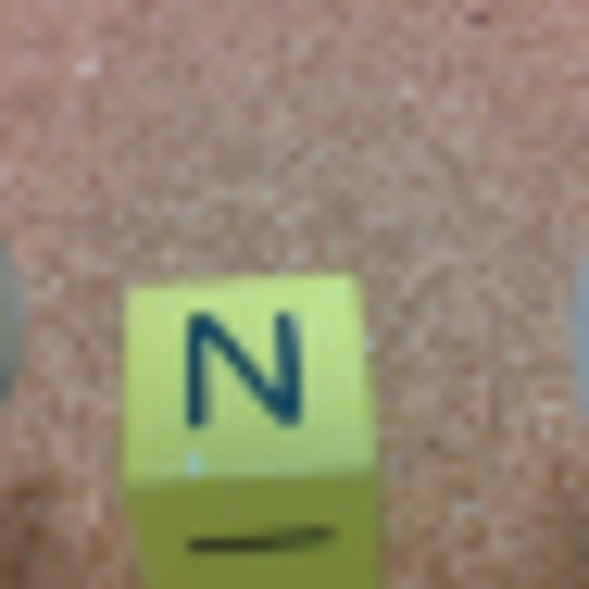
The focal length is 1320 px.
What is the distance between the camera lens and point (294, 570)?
0.19 metres

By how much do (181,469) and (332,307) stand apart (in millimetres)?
34

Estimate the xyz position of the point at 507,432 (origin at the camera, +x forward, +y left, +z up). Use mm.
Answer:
(218, -36, -23)

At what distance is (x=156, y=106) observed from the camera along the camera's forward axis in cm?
27.3

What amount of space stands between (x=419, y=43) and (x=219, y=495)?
0.14 m

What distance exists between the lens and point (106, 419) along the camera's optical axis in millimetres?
223

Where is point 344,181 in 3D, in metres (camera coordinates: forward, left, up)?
(0.257, -0.010, 0.022)

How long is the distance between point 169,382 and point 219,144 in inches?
3.63

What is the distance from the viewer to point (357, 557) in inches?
7.52

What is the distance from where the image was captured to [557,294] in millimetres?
237

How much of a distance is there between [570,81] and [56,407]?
0.13 meters

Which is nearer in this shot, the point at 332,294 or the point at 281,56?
the point at 332,294

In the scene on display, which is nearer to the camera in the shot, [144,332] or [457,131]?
[144,332]

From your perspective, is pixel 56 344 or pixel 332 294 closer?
pixel 332 294

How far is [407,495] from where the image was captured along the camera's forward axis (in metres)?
0.21

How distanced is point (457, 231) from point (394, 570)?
0.07 metres

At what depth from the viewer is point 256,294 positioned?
7.59 inches

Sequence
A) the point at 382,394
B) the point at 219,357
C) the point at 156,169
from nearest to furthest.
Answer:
the point at 219,357 < the point at 382,394 < the point at 156,169

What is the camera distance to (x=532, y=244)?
0.24 m

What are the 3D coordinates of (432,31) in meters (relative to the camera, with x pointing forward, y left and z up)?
(0.286, -0.030, 0.057)

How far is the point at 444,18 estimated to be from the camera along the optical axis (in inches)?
11.35

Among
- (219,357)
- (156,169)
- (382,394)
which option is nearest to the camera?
(219,357)

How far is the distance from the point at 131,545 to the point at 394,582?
4.2 cm
